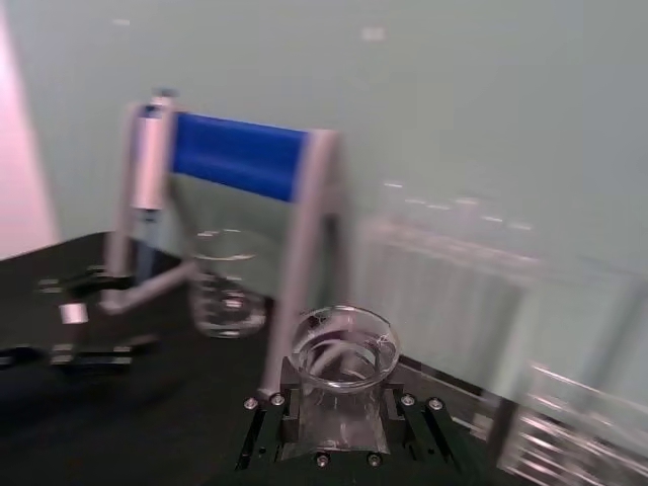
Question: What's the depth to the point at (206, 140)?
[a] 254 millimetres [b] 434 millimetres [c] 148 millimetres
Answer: b

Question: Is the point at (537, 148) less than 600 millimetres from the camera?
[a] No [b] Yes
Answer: b

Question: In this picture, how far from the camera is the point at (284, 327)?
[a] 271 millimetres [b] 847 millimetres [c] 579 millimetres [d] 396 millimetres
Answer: d

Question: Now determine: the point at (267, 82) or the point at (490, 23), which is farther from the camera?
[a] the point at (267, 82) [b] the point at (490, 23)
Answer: a

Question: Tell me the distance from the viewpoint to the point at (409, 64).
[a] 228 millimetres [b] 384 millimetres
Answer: b

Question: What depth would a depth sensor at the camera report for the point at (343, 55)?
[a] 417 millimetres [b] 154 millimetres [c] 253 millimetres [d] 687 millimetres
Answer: a

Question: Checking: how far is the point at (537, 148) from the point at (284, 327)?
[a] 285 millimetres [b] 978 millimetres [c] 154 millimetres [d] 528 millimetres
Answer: a

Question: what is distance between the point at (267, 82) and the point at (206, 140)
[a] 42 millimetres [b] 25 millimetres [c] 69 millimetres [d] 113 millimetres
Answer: d

